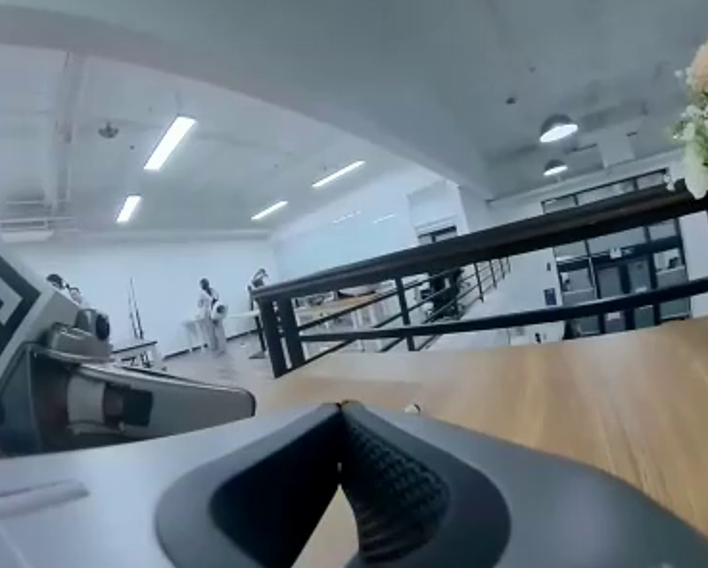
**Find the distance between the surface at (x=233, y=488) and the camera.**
0.2 feet, roughly.

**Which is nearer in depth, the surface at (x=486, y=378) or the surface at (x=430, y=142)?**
The surface at (x=486, y=378) is in front.

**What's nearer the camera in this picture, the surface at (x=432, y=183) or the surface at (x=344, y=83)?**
The surface at (x=344, y=83), it seems.

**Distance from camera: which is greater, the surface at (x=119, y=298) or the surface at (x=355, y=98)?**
It's the surface at (x=119, y=298).

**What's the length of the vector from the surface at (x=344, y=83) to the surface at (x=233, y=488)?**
8.2 feet or so.

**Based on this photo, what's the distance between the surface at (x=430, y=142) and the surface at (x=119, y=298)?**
My estimate is 18.7 feet.

